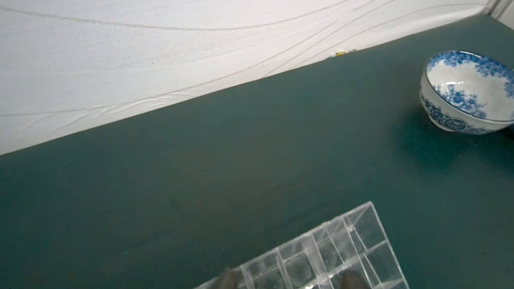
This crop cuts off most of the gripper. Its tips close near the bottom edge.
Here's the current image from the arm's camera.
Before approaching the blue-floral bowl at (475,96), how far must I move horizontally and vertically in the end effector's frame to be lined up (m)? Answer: It's 0.230 m to the right and 0.032 m up.
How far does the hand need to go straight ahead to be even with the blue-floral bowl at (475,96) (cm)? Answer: Approximately 21.0 cm.
